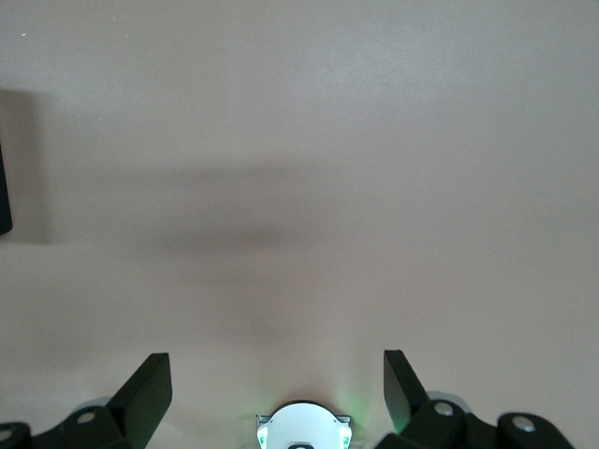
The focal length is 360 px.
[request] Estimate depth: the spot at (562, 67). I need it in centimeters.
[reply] It's 51.1 centimeters away.
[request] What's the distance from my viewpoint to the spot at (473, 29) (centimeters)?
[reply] Looks like 50.2 centimeters.
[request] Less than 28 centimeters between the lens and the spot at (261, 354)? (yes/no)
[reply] no
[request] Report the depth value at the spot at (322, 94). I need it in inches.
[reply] Approximately 21.1 inches.
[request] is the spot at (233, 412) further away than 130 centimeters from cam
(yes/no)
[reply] no
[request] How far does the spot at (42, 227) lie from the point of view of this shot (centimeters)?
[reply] The spot at (42, 227) sits about 61.5 centimeters away.
